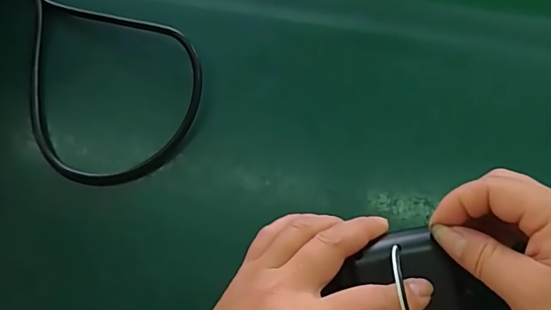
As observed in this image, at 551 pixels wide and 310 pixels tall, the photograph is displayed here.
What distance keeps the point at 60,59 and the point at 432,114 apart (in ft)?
0.907

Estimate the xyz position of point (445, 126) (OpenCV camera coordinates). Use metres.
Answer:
(0.118, -0.020, 0.313)

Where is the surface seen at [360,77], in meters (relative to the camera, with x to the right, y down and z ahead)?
(0.062, -0.056, 0.329)

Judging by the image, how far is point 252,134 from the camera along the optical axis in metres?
0.318

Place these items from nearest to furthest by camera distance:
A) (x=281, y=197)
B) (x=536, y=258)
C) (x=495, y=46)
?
(x=536, y=258) < (x=281, y=197) < (x=495, y=46)

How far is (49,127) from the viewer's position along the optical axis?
33.7cm

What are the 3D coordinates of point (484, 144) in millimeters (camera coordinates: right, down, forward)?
(144, -7, 309)

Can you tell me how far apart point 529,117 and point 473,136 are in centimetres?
4.4

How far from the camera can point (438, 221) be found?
0.248m

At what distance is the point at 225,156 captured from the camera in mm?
315

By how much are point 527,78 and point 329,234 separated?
0.197 metres

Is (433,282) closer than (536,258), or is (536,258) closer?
(536,258)

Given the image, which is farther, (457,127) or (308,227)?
(457,127)

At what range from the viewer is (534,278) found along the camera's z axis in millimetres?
206

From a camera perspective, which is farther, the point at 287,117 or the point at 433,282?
the point at 287,117

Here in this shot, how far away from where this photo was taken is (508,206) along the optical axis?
0.728ft

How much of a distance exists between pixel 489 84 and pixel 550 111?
45 millimetres

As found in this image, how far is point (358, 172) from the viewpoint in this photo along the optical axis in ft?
0.991

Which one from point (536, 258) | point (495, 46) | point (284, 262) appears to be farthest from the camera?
point (495, 46)

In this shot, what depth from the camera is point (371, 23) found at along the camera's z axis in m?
0.352

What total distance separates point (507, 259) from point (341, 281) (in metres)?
0.084

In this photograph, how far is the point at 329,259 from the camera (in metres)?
0.244

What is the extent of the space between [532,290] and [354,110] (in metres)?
0.157
